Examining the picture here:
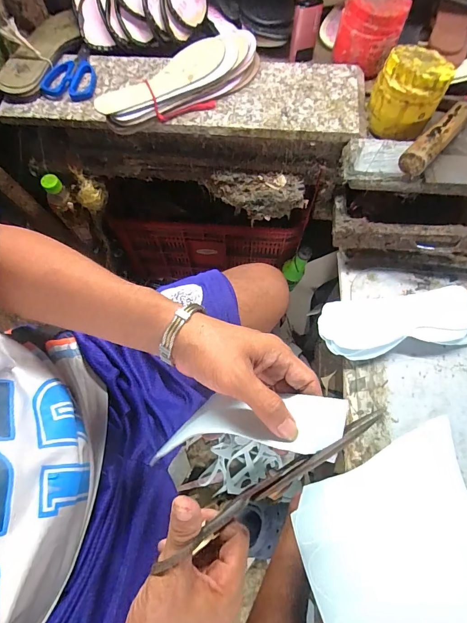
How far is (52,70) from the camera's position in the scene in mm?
561

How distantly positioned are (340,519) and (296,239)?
61.2cm

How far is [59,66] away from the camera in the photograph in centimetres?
56.4

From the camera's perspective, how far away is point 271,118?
519mm

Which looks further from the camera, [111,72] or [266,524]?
[266,524]

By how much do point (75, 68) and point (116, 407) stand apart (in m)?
0.555

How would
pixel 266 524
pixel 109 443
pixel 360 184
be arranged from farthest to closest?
pixel 266 524
pixel 360 184
pixel 109 443

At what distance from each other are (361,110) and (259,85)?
0.548 ft

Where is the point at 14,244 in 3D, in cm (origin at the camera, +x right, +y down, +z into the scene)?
(-21.5, -6.7, 34.1)

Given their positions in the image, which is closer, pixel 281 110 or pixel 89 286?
pixel 89 286

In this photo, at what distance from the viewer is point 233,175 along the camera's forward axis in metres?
0.583

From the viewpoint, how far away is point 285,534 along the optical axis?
2.113ft

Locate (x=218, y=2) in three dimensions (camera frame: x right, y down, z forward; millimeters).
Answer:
(-27, -565, 610)

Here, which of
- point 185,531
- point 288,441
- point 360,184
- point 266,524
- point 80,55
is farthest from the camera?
point 266,524

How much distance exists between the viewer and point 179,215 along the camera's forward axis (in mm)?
873

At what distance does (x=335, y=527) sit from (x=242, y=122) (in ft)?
1.959

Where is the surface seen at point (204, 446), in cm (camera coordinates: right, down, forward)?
(-7.9, 36.0, 94.1)

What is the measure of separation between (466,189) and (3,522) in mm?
678

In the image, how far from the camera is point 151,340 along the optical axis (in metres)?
0.320

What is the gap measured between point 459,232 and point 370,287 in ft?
0.516

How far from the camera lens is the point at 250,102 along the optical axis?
20.94 inches

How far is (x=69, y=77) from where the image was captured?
1.849 ft
